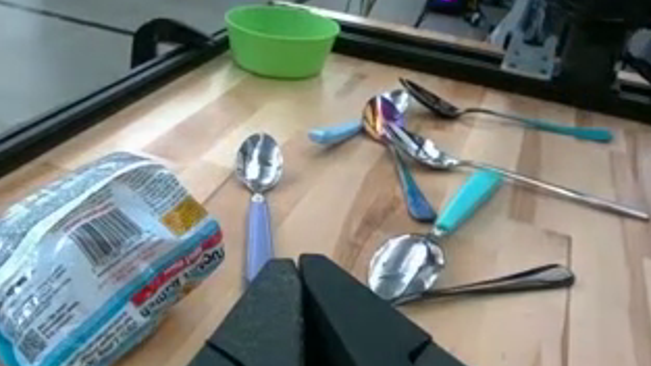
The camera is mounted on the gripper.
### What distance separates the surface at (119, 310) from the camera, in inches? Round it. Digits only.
11

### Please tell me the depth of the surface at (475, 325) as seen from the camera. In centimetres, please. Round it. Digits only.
38

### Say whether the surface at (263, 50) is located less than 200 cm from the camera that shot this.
Yes.

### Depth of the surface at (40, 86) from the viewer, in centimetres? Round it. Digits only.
258

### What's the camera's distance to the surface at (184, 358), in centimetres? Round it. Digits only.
32

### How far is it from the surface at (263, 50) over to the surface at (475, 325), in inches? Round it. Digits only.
15

